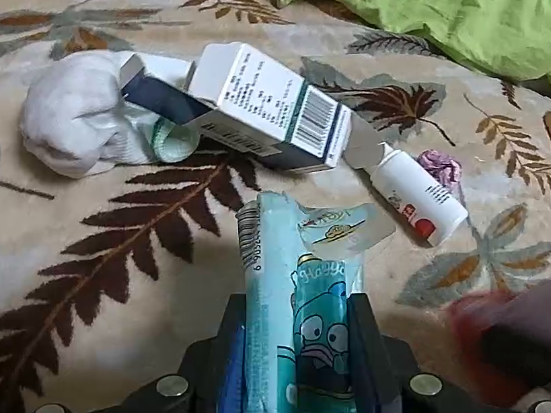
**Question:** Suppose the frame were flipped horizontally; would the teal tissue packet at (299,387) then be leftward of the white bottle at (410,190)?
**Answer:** No

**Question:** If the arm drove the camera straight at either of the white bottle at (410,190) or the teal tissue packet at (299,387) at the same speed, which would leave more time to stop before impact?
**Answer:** The white bottle

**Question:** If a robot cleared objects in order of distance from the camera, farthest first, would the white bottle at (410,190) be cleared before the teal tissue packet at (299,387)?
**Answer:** Yes

